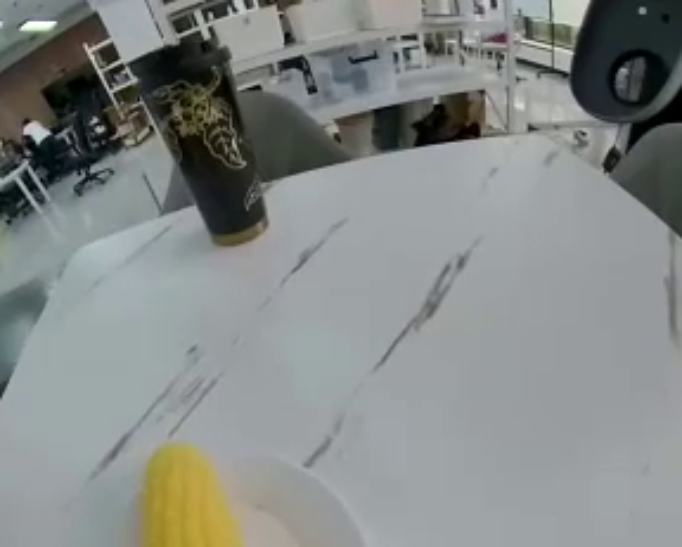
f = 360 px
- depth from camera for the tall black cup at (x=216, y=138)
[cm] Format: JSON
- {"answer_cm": 31.0}
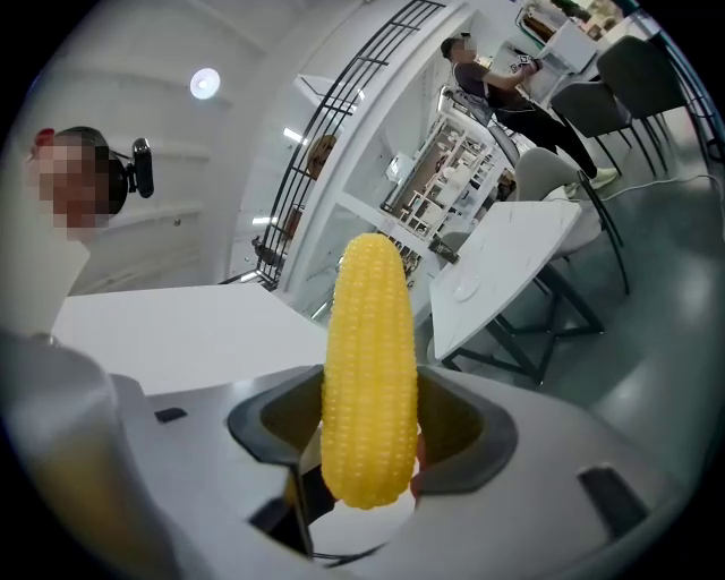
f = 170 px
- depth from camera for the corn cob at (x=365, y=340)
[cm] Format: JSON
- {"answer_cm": 9.9}
